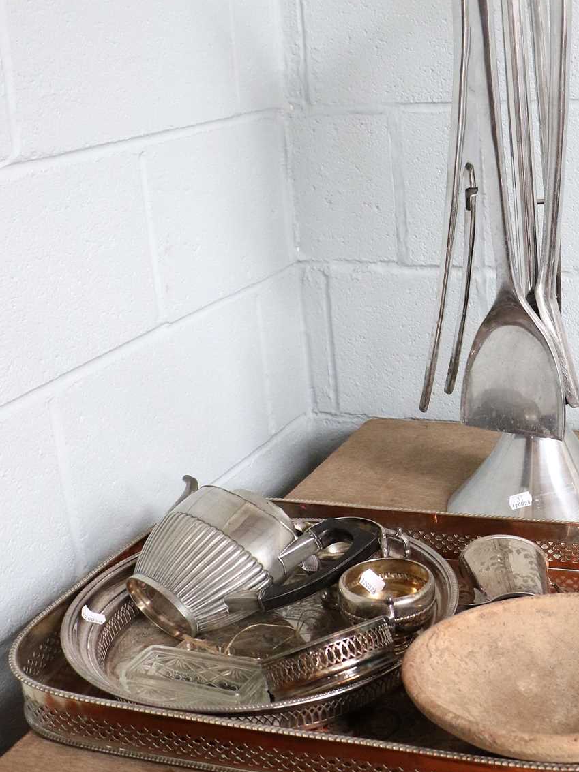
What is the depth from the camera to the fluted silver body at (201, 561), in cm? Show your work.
Edge pixels: (146, 617), (269, 501)
Actual size across the line of sight ≈ 11.4 cm
Apparent size = sqrt((269 - 146)^2 + (617 - 501)^2) = 169 px
Focal length ≈ 1020 px
Depth = focal length * actual size / apparent size = 1020 * 11.4 / 169 = 68.8 cm
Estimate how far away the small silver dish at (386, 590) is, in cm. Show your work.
Edge pixels: (337, 594), (436, 594)
Actual size across the line of sight ≈ 6.5 cm
Apparent size = 436 - 337 = 99 px
Depth = focal length * actual size / apparent size = 1020 * 6.5 / 99 = 67.0 cm
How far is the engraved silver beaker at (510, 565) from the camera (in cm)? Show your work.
Edge pixels: (461, 565), (548, 565)
Actual size across the line of sight ≈ 6.0 cm
Apparent size = 548 - 461 = 87 px
Depth = focal length * actual size / apparent size = 1020 * 6.0 / 87 = 70.3 cm
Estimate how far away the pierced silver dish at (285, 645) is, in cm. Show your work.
Edge pixels: (62, 652), (457, 607)
Actual size across the line of sight ≈ 26.2 cm
Apparent size = sqrt((457 - 62)^2 + (652 - 607)^2) = 398 px
Depth = focal length * actual size / apparent size = 1020 * 26.2 / 398 = 67.1 cm
